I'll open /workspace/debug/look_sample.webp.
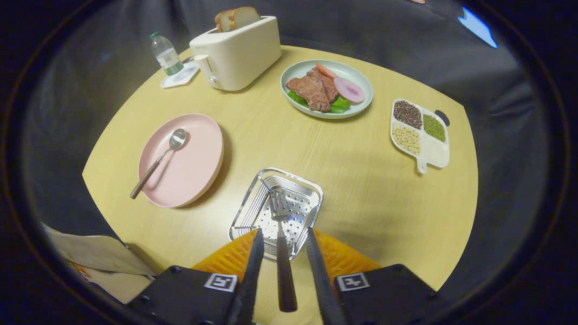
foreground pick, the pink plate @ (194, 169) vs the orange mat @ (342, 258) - The orange mat
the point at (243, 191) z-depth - 28.7 centimeters
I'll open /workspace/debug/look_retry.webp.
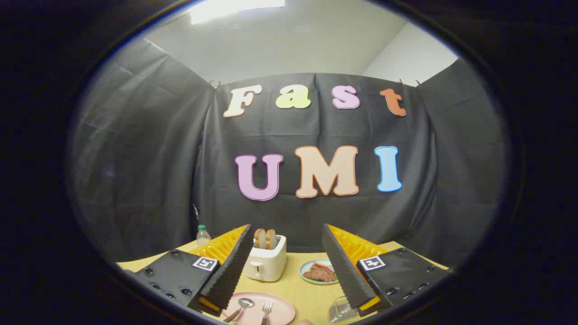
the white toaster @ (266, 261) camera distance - 36.7 centimeters
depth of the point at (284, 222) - 77.2 centimeters
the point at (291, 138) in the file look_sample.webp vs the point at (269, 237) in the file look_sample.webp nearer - The point at (269, 237) in the file look_sample.webp
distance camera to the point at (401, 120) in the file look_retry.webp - 76.7 centimeters
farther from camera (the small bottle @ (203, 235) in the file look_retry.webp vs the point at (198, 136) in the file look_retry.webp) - The point at (198, 136) in the file look_retry.webp
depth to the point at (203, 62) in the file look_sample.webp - 28.8 centimeters
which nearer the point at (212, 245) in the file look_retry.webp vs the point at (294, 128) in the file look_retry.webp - The point at (212, 245) in the file look_retry.webp
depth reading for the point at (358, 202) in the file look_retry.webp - 73.2 centimeters
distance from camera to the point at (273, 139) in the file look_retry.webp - 87.1 centimeters
